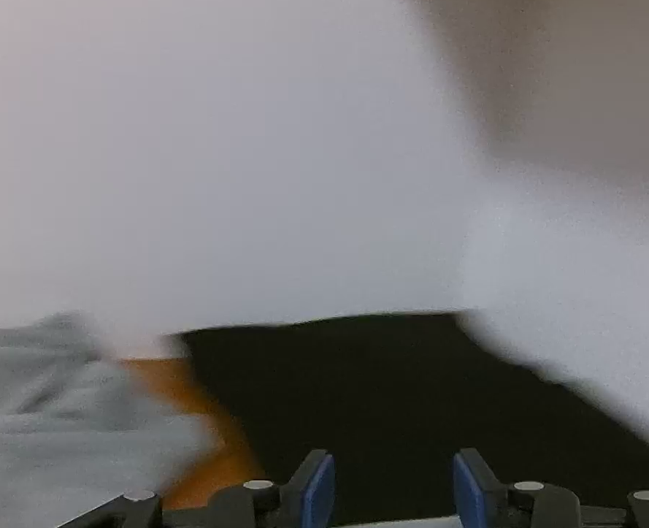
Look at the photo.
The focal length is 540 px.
how far apart the surface at (169, 172) and the surface at (64, 85)
I need it in mm. A rough figure will do. Tell me briefly. Answer: Roughly 112 millimetres in a straight line.
Compute the depth difference, the surface at (64, 85) minus the surface at (579, 519). I need it in mm. A rough figure will do. Tell me briefly. Answer: Roughly 291 millimetres.
How far from the surface at (579, 519) is the surface at (37, 160) (mm)? A rough figure will do. Tell me briefly. Answer: roughly 410 millimetres
